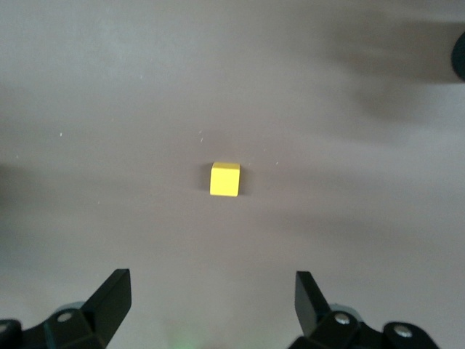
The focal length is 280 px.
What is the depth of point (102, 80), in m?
0.502
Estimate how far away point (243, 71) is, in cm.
49.3
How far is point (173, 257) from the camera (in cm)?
59.3
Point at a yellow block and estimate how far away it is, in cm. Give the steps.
Pixel: (225, 174)
Endpoints: (210, 178), (239, 180)
Size in pixels = √((239 − 210)² + (180 − 178)²) = 29 px
Real size ≈ 5.0 cm
Depth = focal length × real size ÷ size in pixels = 280 × 5.0 ÷ 29 = 48.3 cm
